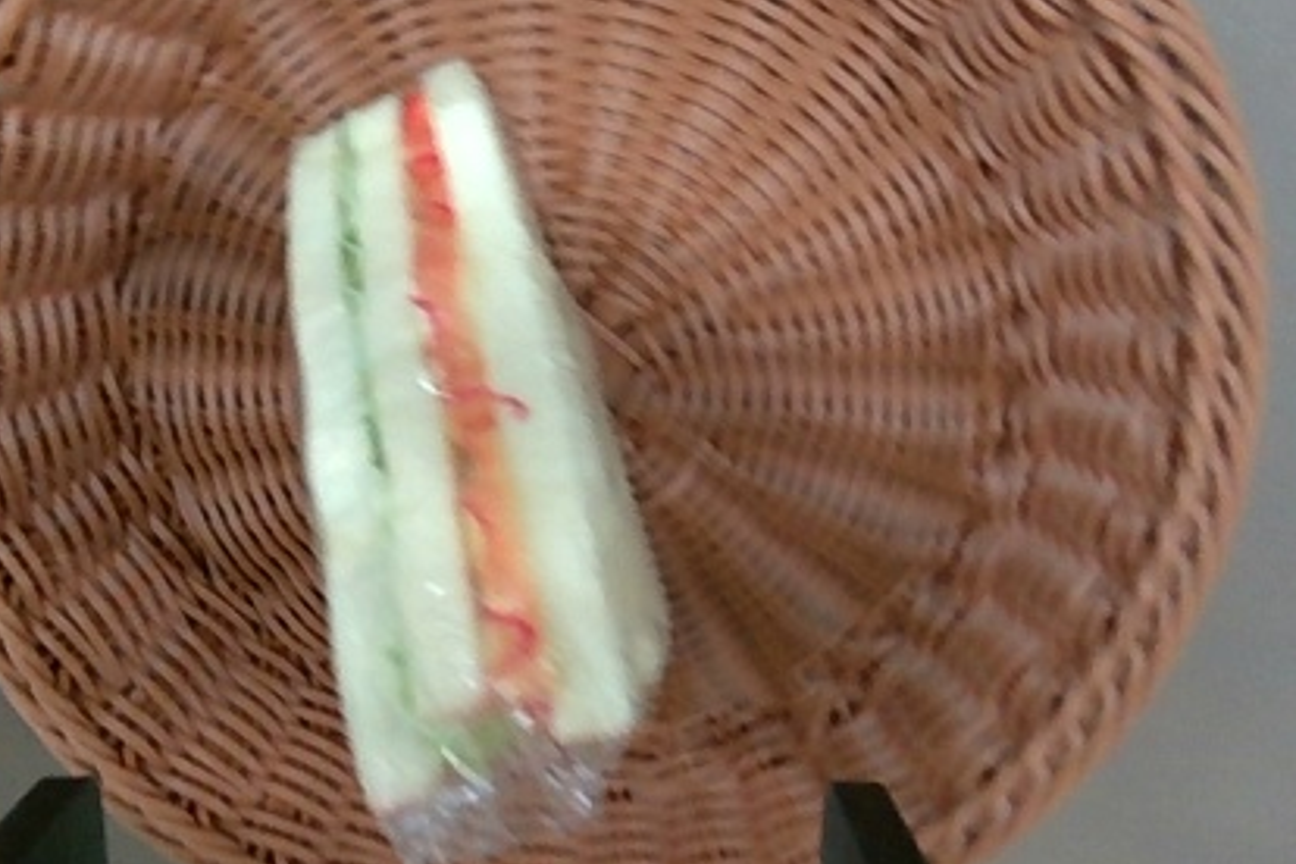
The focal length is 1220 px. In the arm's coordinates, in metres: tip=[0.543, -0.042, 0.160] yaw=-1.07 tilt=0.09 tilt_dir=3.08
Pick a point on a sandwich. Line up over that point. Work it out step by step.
Sandwich: pixel (461, 489)
Going straight down, the gripper lands at: (496, 683)
Error right in the image ≈ -0.008 m
Error up in the image ≈ 0.025 m
Image right, in the arm's axes = (cos(yaw), sin(yaw)) = (cos(-1.07), sin(-1.07)) = (0.480, -0.877)
Image up, in the arm's axes = (-sin(yaw), cos(yaw)) = (0.877, 0.480)
Move = error right · image right + error up · image up = -0.008 · (0.480, -0.877) + 0.025 · (0.877, 0.480) = (0.018, 0.019) m
Goal = tip + move = (0.543, -0.042) + (0.018, 0.019) = (0.561, -0.023) m
Distance to move = √(0.018² + 0.019²) = 0.026 m
Lined up already (within 0.02 m)? 0.026 ≥ 0.02, so no
